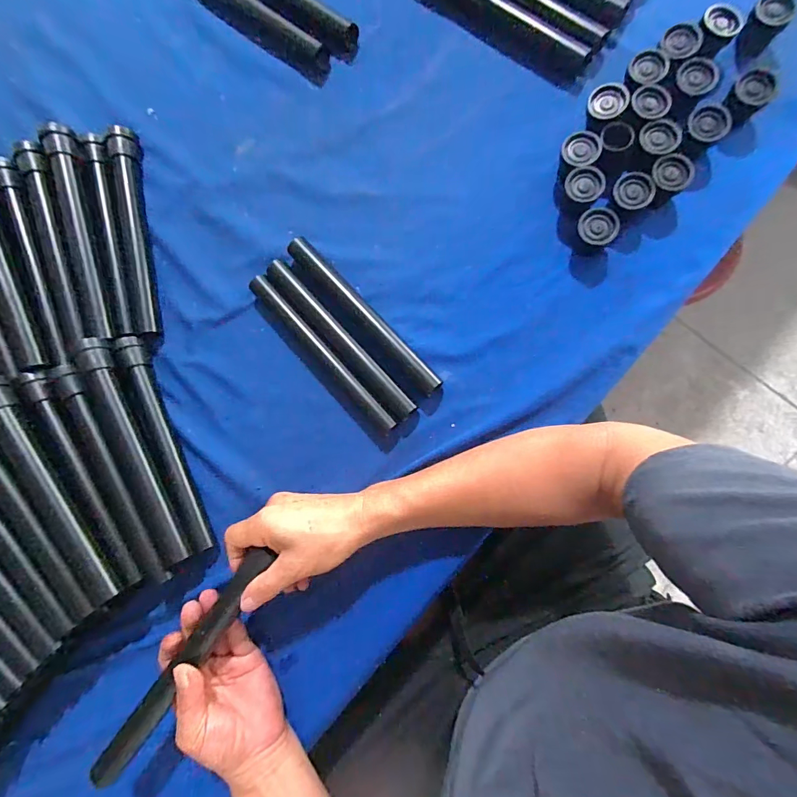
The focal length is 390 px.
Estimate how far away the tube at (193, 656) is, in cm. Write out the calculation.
Edge pixels: (268, 548), (95, 787)
Actual size ≈ 26.2 cm
Size in pixels = √((268 - 95)² + (787 - 548)²) = 295 px
Distance from the camera = focal length · actual size / size in pixels = 390 · 26.2 / 295 = 34.6 cm
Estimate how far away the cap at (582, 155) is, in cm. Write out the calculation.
Edge pixels: (558, 163), (602, 142)
Actual size ≈ 4.8 cm
Size in pixels = √((602 - 558)² + (163 - 142)²) = 49 px
Distance from the camera = focal length · actual size / size in pixels = 390 · 4.8 / 49 = 38.2 cm
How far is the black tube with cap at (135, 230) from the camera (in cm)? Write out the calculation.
Edge pixels: (120, 126), (153, 336)
Actual size ≈ 24.9 cm
Size in pixels = √((153 - 120)² + (336 - 126)²) = 213 px
Distance from the camera = focal length · actual size / size in pixels = 390 · 24.9 / 213 = 45.6 cm
